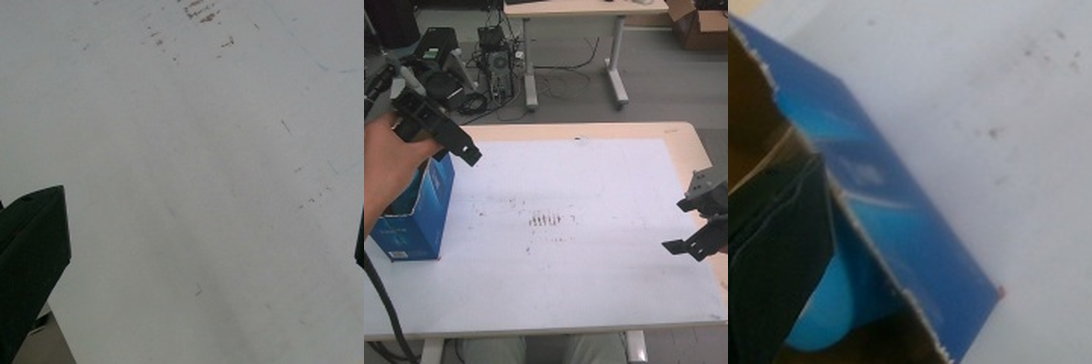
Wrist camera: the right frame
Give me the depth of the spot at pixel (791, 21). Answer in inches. 17.3 inches
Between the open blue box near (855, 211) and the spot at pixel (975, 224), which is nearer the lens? the open blue box near (855, 211)
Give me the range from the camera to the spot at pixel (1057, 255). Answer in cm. 35.8 centimeters
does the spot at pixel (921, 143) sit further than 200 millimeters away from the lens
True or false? true
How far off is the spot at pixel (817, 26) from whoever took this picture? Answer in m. 0.430 meters
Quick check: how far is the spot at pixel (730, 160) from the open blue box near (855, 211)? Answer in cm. 17.1 centimeters
